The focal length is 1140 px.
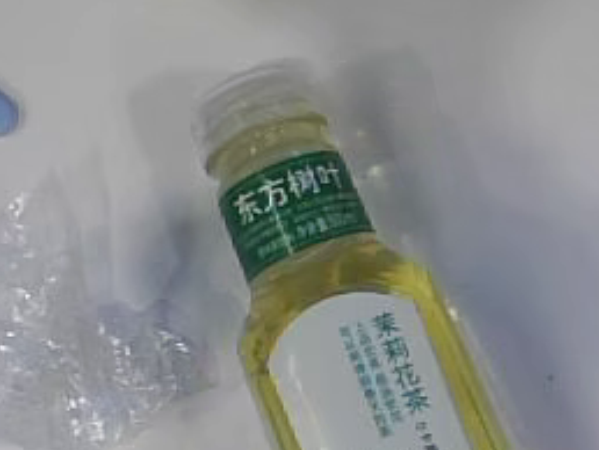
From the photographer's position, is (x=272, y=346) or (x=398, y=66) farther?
(x=398, y=66)

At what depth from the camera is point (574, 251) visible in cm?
36.6

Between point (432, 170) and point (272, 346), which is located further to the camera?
point (432, 170)

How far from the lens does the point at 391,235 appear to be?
372 millimetres

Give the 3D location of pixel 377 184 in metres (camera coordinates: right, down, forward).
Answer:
(0.026, -0.013, 0.377)

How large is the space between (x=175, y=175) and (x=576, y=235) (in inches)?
5.26

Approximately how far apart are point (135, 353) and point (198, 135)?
0.076 meters

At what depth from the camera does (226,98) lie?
1.108 ft

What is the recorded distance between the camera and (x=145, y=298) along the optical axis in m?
0.374

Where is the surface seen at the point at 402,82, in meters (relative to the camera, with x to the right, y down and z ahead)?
(0.035, -0.048, 0.385)

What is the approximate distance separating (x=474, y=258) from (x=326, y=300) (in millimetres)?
79

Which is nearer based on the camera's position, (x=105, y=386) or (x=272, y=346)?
(x=272, y=346)

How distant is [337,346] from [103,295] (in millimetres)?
104

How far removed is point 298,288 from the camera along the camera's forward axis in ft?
1.029

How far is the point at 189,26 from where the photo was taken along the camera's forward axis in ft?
1.299

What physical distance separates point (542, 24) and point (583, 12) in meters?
0.014

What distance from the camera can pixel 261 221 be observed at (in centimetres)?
32.7

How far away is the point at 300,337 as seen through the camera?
30.5 cm

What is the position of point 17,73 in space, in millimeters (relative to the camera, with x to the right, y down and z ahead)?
(-98, -53, 397)

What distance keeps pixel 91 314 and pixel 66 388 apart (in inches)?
1.00

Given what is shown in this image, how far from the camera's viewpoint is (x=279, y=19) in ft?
1.291
